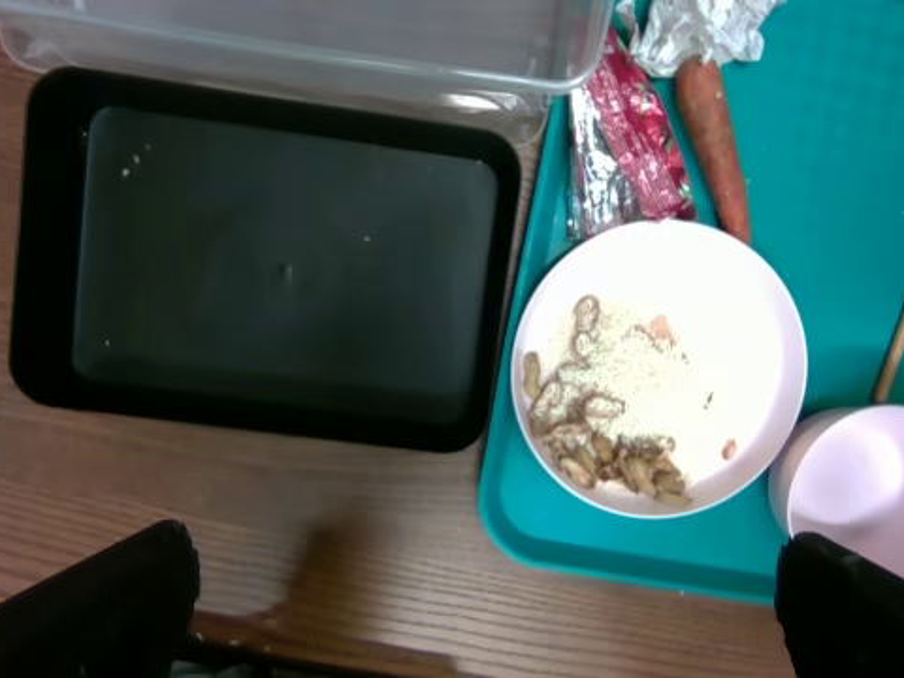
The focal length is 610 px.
After a 400 mm push forward along its pointing axis, is the end effector still shy of the teal tray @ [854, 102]? Yes or no?
No.
Advance the TCP 420 mm along its approach direction: would it remain short of the white plate @ [673, 270]? Yes or no?
No.
sideways offset the teal tray vs gripper
Report lengths in mm. Tell me briefly.
234 mm right, approximately.
Operator check: the silvery wrapper @ [707, 29] left or right of TCP? Tell me briefly.
It's right for the silvery wrapper @ [707, 29].
By how much should the gripper move forward to bring its tips level with the small white cup? Report lengths in mm. Tell me briefly.
Approx. 255 mm.
